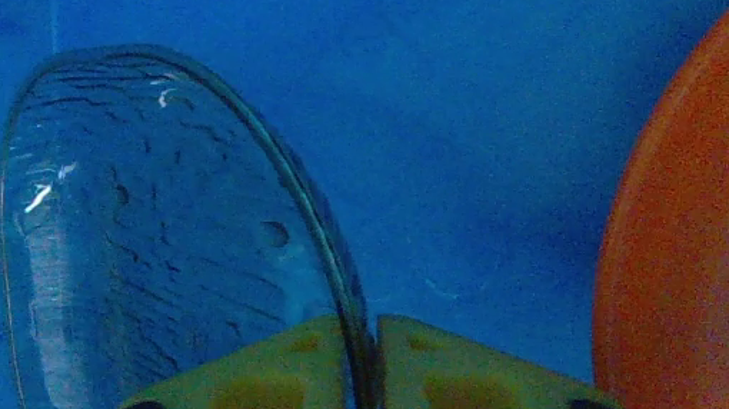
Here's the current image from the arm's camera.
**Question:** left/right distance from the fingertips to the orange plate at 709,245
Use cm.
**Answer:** right 5.2

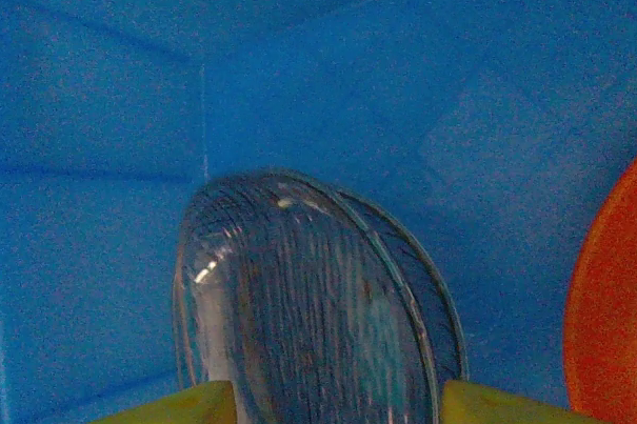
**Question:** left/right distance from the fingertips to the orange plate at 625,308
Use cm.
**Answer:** right 7.4

